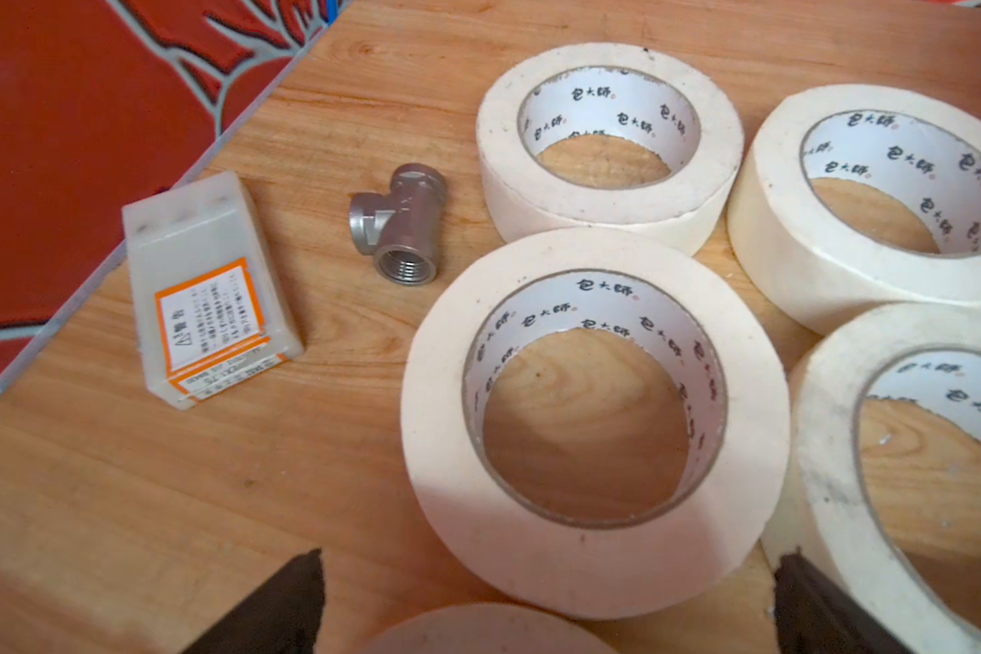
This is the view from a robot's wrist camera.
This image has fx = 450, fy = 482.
[request] Jaw opening for the metal pipe tee at 399,220 (cm)? A rough figure will do. Leave out the unit.
[reply] 4
[request] Next, the distance between the small orange-labelled plastic case at 210,292 and the metal pipe tee at 399,220. Measure in cm. A rough figure will do. Leave out the unit.
[reply] 8
